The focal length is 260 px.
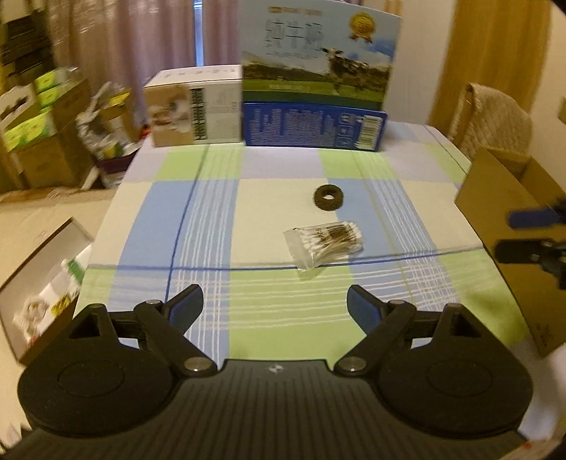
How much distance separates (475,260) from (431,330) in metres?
0.349

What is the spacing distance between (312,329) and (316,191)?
208 millimetres

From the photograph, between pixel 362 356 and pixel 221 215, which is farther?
pixel 221 215

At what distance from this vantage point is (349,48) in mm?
365

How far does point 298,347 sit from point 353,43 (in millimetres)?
457

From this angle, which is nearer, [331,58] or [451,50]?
[331,58]

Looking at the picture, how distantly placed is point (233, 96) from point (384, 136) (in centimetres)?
36.9

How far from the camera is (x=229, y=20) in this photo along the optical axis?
3.469 feet

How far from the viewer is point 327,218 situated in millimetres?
369

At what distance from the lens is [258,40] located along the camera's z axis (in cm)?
35.3

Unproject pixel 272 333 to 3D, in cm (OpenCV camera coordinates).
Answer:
(-0.3, 11.0, 25.1)

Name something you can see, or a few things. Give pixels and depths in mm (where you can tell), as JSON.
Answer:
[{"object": "checked tablecloth", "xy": [212, 212], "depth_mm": 365}, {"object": "dark ring", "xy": [329, 193]}, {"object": "cardboard box", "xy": [492, 203], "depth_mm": 317}]

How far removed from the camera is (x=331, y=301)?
280 mm

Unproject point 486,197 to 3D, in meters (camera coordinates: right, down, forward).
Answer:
(0.345, -0.043, 0.329)

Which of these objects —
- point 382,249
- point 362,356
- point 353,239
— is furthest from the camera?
point 382,249

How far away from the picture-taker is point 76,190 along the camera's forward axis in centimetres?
81.6

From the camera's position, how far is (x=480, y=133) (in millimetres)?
608

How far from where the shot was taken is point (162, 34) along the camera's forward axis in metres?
1.055
